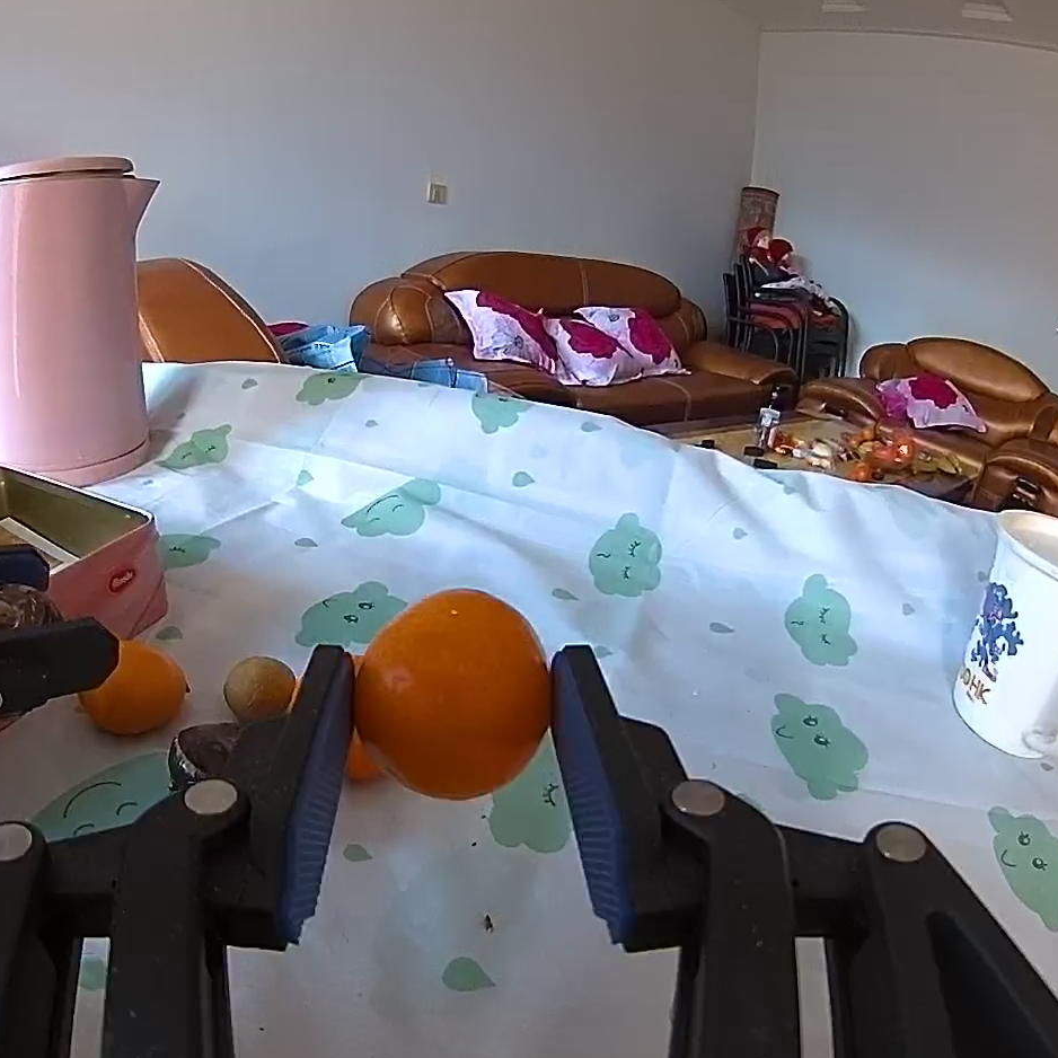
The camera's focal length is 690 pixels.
the orange near (453, 684) physical width = 1.4 in
the pink kettle near (53, 378) z distance from camera = 16.3 in
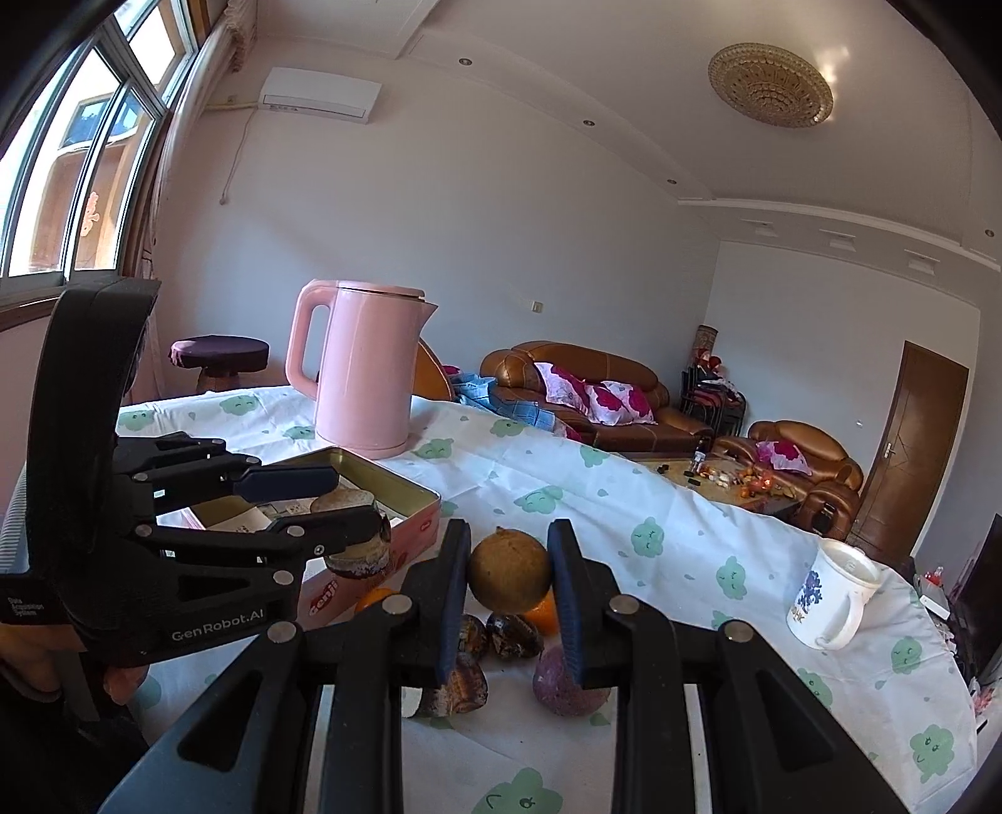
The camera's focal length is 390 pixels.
the small round brown-yellow fruit near (509, 572) physical width = 0.9 in
the small round brown-yellow fruit near (509, 572) z distance from camera = 3.9 in
